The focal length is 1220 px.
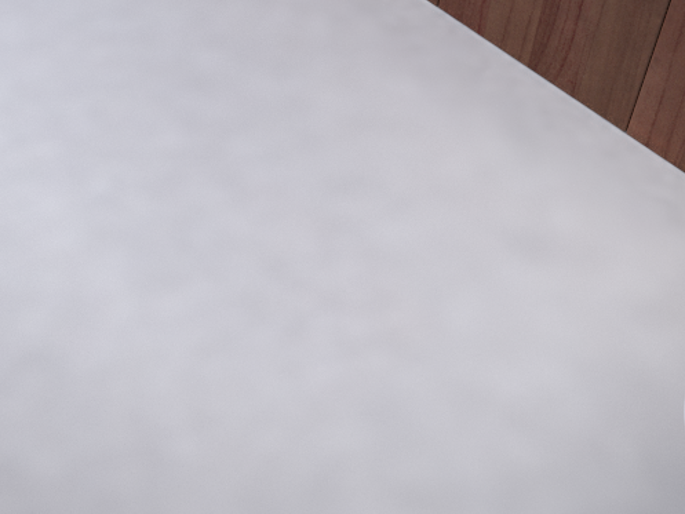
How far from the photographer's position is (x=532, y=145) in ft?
4.90

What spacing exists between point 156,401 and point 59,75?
500 mm

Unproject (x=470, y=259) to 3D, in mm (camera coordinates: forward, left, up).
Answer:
(1371, -144, -3)

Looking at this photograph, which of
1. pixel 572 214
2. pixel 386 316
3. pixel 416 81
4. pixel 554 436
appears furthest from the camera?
pixel 416 81

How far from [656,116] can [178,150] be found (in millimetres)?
571

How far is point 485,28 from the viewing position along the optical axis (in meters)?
1.60

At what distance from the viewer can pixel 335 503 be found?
116 centimetres

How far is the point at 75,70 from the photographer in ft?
5.01

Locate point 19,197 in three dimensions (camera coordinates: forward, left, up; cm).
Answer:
(139, 36, 7)

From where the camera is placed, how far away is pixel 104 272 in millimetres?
1327

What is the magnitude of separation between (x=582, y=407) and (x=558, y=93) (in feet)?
1.56

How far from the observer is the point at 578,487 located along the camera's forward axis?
3.91 ft

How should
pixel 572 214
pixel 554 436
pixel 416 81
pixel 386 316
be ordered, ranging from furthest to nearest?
pixel 416 81 → pixel 572 214 → pixel 386 316 → pixel 554 436

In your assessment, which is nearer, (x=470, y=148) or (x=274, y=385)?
(x=274, y=385)

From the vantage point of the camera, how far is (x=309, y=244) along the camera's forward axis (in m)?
1.37

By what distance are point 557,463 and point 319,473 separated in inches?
9.4

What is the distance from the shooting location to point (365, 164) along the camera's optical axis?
57.3 inches

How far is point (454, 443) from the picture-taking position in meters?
1.21

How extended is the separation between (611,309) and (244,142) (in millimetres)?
473

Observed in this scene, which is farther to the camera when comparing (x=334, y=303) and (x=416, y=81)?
(x=416, y=81)

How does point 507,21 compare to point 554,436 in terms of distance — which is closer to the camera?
point 554,436

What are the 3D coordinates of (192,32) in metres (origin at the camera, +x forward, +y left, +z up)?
(1.59, 0.19, 0.29)

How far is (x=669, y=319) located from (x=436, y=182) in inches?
12.3
